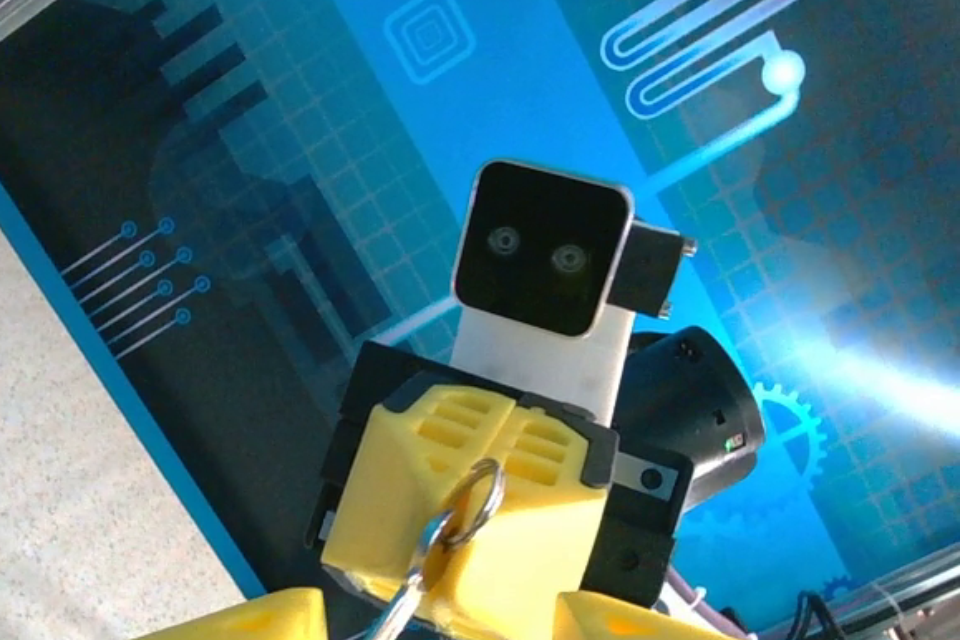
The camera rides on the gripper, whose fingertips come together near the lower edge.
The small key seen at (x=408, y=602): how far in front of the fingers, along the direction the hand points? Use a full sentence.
The forward distance from the fingertips along the gripper's axis to the small key seen at (x=408, y=602) is 1.0 cm.
